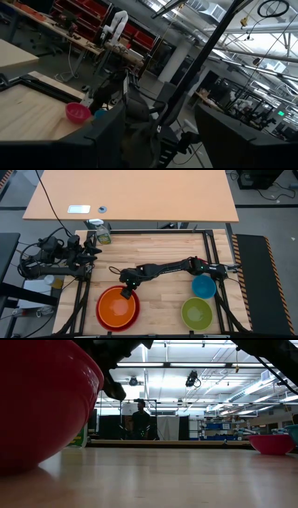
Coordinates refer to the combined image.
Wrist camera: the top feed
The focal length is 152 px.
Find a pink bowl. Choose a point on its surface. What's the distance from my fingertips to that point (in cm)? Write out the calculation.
Where the fingertips would meet: at (163, 111), depth ≈ 11.0 cm
Pink bowl: at (77, 112), depth ≈ 71.7 cm
Ahead = object depth - fingertip depth = 71.7 - 11.0 = 60.7 cm
Right of the fingertips ≈ -35.3 cm
Down from the fingertips ≈ 11.0 cm
Straight-line distance = √(ahead² + right² + down²) = √(60.7² + (-35.3)² + 11.0²) = 71.1 cm
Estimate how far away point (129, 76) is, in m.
0.487
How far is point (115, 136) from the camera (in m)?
0.082
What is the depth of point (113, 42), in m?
2.725
